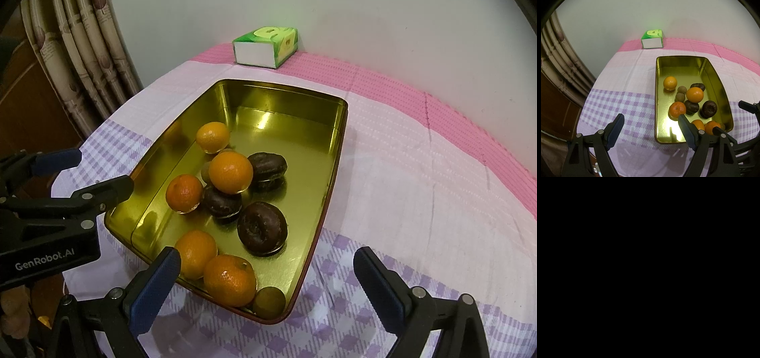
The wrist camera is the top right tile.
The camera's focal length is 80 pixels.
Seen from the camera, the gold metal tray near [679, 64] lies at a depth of 25.4 cm.
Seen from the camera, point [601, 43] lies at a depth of 47.9 cm.
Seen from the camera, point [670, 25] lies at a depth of 33.3 cm.
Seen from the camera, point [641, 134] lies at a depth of 17.3 cm.
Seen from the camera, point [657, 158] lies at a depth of 13.9 cm.
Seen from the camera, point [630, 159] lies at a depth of 14.4 cm.
